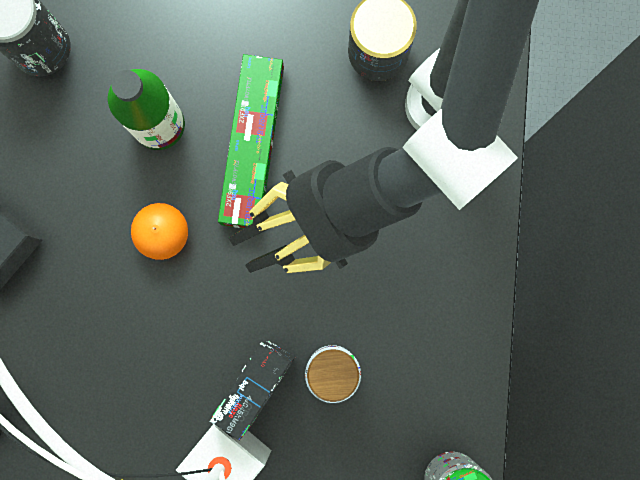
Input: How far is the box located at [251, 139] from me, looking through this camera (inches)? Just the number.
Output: 45.4
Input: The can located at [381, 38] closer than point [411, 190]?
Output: no
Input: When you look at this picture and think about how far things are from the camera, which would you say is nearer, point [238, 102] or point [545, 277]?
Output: point [238, 102]
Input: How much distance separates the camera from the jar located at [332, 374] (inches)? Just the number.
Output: 41.1
